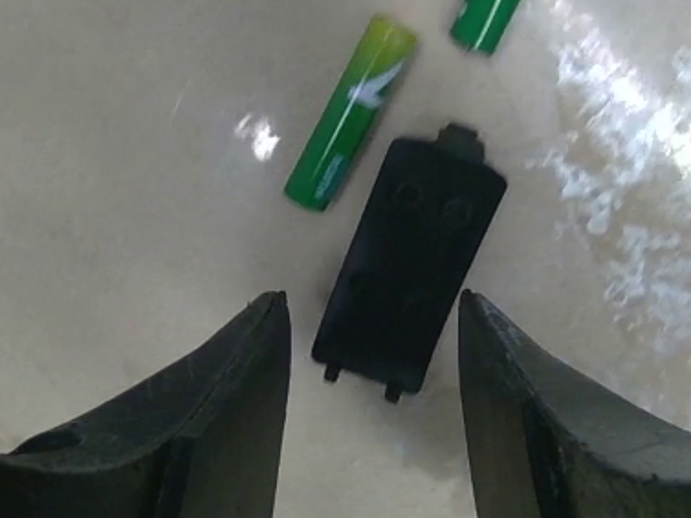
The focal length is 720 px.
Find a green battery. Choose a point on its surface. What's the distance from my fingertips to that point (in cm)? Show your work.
Where the fingertips would meet: pixel (372, 308), depth ≈ 14.9 cm
Green battery: pixel (387, 44), depth ≈ 14.3 cm
Forward = object depth - fingertip depth = 14.3 - 14.9 = -0.6 cm
Right of the fingertips ≈ 0.3 cm
Down from the fingertips ≈ -5.3 cm
Total distance = sqrt(forward^2 + right^2 + down^2) = sqrt((-0.6)^2 + 0.3^2 + (-5.3)^2) = 5.3 cm
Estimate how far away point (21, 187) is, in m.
0.164
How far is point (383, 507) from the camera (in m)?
0.191
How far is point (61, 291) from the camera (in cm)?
17.3
